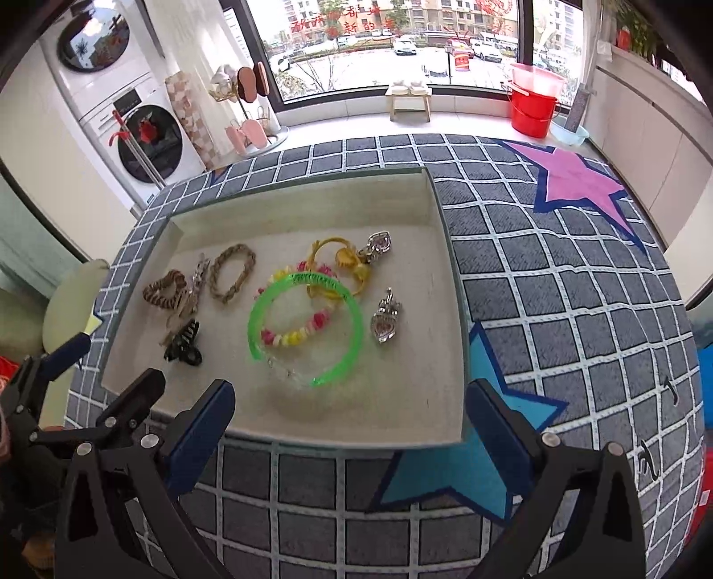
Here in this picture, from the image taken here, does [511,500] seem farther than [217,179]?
No

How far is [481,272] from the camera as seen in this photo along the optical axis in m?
0.19

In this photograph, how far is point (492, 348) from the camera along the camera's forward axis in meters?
0.16

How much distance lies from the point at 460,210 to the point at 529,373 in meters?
0.15

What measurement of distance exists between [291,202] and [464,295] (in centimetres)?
17.2

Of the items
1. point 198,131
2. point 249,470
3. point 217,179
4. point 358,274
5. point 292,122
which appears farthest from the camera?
point 292,122

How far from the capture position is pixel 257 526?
127 millimetres

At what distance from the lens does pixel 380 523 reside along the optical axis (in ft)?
0.40

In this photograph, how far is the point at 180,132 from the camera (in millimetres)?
1226

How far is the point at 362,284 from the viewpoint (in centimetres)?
19.2

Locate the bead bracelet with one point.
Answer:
(293, 336)

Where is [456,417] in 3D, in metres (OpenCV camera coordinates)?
(0.053, 0.056, 0.120)

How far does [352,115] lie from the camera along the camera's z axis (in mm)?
1563

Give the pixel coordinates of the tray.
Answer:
[311, 434]

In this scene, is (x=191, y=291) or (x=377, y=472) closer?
(x=377, y=472)

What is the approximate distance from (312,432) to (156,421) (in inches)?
5.66

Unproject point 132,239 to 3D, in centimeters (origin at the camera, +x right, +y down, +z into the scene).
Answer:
(-34.3, -10.3, 32.4)

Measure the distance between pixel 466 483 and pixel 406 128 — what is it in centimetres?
170.0

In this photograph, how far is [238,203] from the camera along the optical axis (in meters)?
0.25
